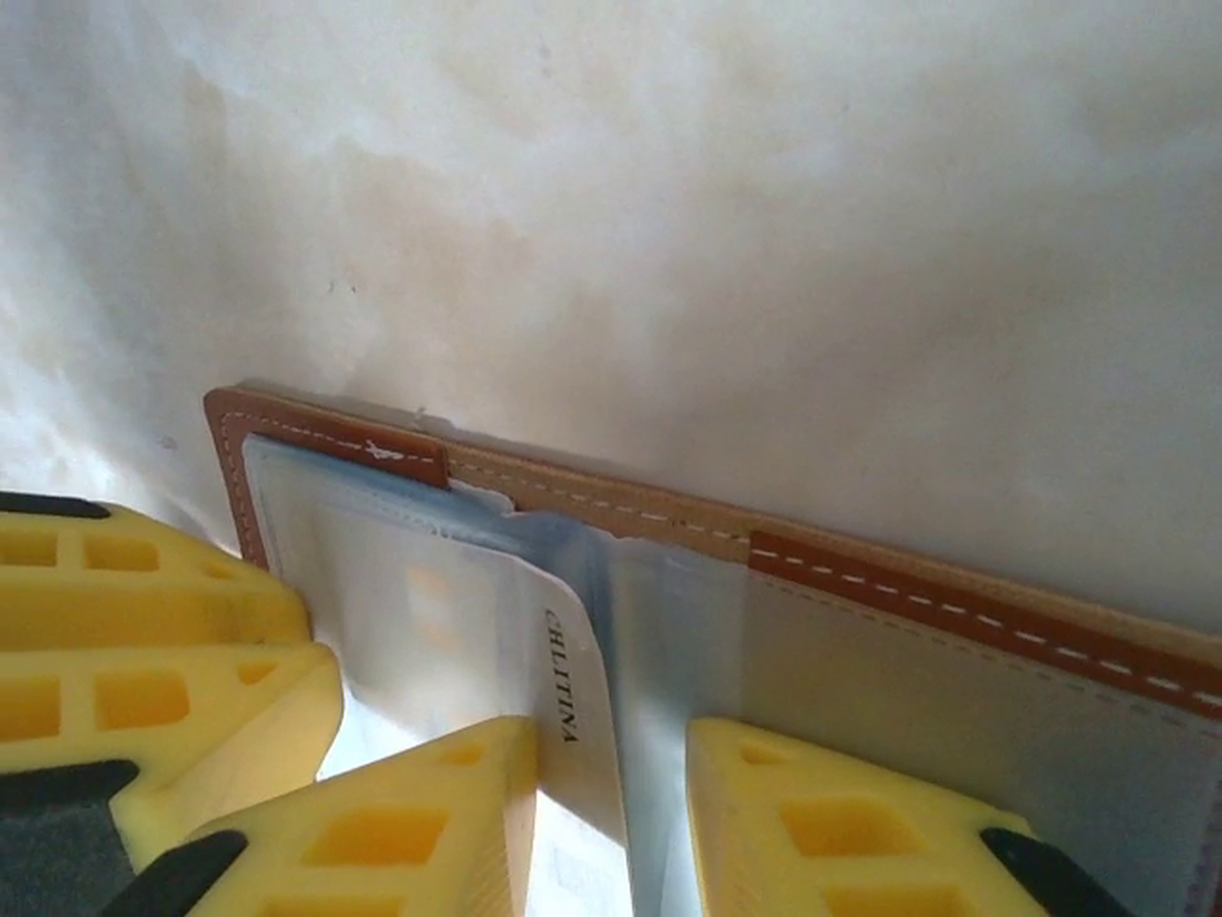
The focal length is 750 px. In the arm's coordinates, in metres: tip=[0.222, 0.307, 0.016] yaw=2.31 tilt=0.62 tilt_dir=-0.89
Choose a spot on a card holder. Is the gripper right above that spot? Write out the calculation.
Card holder: pixel (1072, 711)
Spot straight below the gripper: (616, 750)
Offset right in the image ≈ 0.044 m
Offset up in the image ≈ 0.023 m
Image right, in the arm's axes = (cos(yaw), sin(yaw)) = (cos(2.31), sin(2.31)) = (-0.674, 0.739)
Image up, in the arm's axes = (-sin(yaw), cos(yaw)) = (-0.739, -0.674)
Move = offset right × image right + offset up × image up = 0.044 × (-0.674, 0.739) + 0.023 × (-0.739, -0.674) = (-0.047, 0.017) m
Target = tip + move = (0.222, 0.307) + (-0.047, 0.017) = (0.175, 0.324) m
Distance to move = √((-0.047)² + 0.017²) = 0.050 m
Lined up (within 0.02 m)? 0.050 ≥ 0.02, so no
